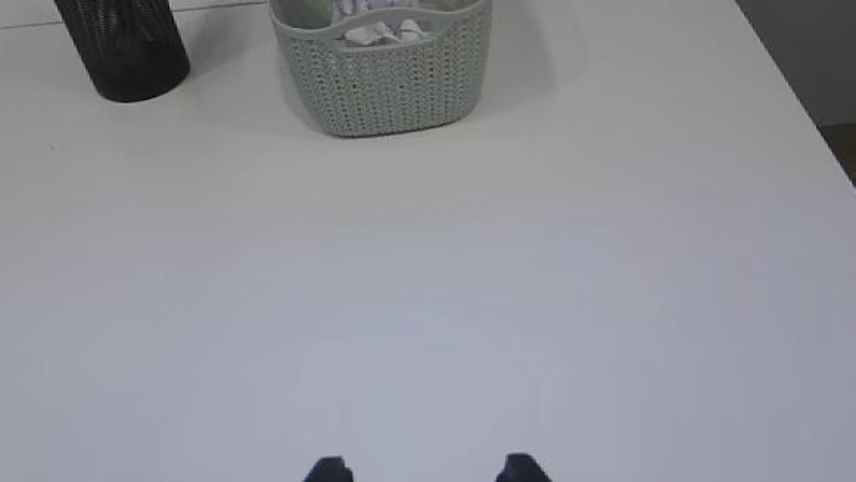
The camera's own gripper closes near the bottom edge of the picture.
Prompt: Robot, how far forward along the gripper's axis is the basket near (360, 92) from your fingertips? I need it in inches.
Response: 16.3 inches ahead.

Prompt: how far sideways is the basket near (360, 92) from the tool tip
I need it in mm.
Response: 30 millimetres left, approximately.

